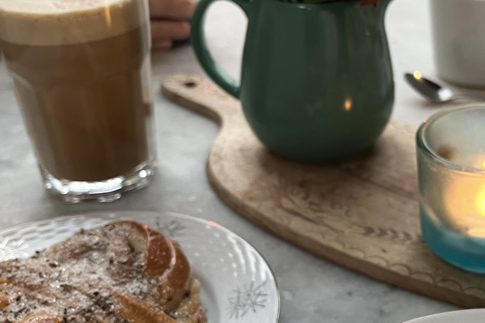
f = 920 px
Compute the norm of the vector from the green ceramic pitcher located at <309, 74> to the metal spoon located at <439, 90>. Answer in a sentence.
The vector from the green ceramic pitcher located at <309, 74> to the metal spoon located at <439, 90> has a length of 15.4 cm.

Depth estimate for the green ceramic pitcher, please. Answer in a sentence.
In camera coordinates, the green ceramic pitcher has a depth of 52.8 cm.

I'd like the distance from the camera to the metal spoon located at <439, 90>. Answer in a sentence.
The metal spoon located at <439, 90> sits 65.5 cm from the camera.

